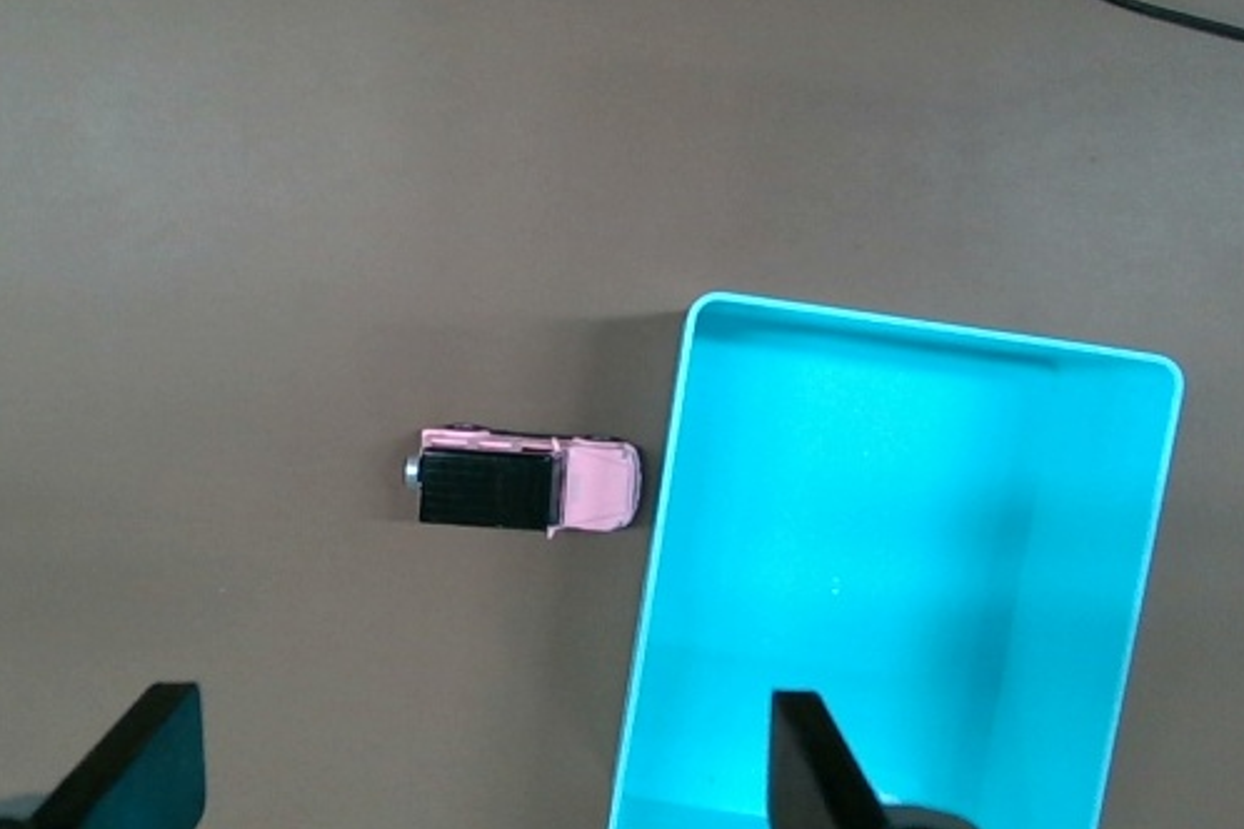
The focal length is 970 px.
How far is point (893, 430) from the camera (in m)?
0.565
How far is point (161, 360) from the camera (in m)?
0.574
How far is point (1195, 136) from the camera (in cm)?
55.2
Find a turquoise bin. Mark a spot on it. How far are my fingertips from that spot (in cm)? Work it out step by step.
Where the fingertips would meet: pixel (494, 707), depth: about 16.4 cm
Turquoise bin: pixel (910, 508), depth: about 56.8 cm
Ahead = object depth - fingertip depth = 56.8 - 16.4 = 40.4 cm
Right of the fingertips: about 21.8 cm
Down from the fingertips: about 3.0 cm
Straight-line distance = sqrt(ahead^2 + right^2 + down^2) = sqrt(40.4^2 + 21.8^2 + 3.0^2) = 46.0 cm
